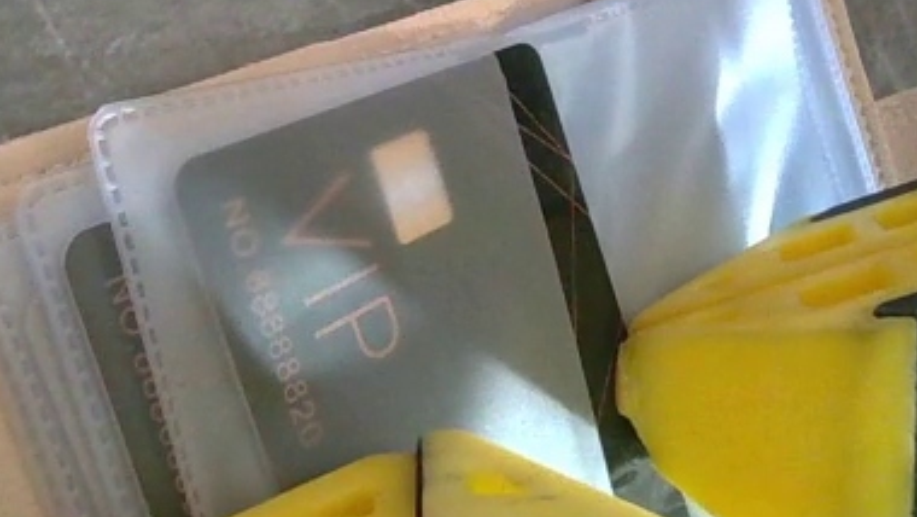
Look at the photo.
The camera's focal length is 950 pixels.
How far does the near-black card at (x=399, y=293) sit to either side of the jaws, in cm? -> 0.4 left
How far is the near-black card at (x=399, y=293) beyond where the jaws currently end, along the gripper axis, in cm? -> 1.5
